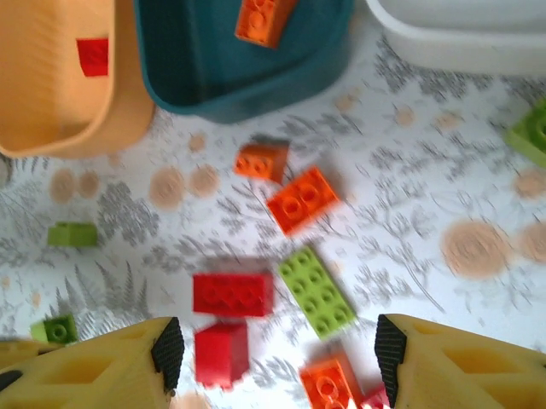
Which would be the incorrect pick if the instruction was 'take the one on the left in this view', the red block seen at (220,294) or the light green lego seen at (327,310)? The light green lego.
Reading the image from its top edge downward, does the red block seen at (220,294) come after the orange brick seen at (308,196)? Yes.
